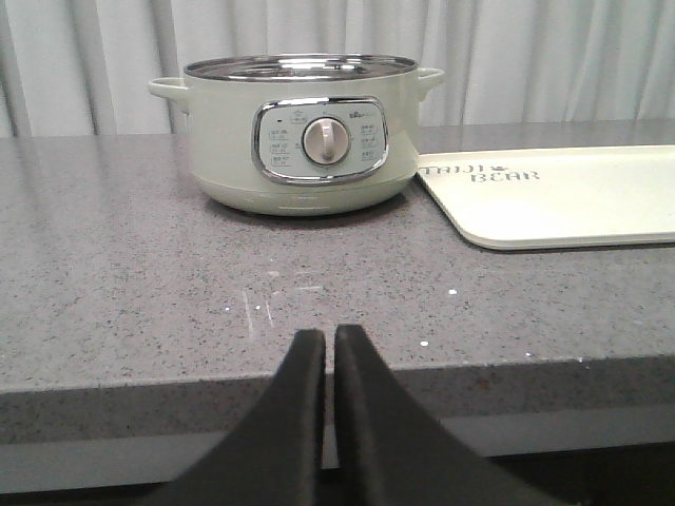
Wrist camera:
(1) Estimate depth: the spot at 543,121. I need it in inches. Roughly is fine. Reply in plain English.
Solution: The spot at 543,121 is at a depth of 36 inches.
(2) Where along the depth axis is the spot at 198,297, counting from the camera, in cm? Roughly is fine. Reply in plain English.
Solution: From the lens, the spot at 198,297 is about 37 centimeters away.
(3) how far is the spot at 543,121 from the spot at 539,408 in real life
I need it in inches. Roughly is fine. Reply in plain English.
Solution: The estimated distance from the spot at 543,121 to the spot at 539,408 is 28 inches.
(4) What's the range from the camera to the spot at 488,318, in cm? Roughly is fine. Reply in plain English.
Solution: Measured from the camera, the spot at 488,318 is 34 centimeters away.
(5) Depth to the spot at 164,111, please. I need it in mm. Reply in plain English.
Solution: The spot at 164,111 lies at roughly 863 millimeters from the camera.
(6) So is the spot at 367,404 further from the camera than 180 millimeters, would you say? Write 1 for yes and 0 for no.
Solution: 0
